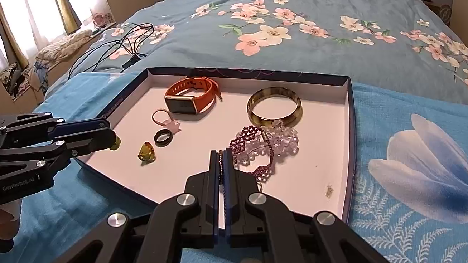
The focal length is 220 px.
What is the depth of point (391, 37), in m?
0.48
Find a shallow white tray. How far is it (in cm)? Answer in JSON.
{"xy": [313, 180], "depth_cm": 16.9}
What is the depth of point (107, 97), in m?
0.36
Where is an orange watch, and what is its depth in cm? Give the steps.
Position in the image: (178, 104)
Edges: (166, 104), (218, 87)
Apparent size = √((218 - 166)² + (104 - 87)²) = 55 px
Real size ≈ 7.0 cm
Distance from the camera = focal length × real size / apparent size = 220 × 7.0 / 55 = 28.0 cm
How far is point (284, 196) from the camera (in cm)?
16.5
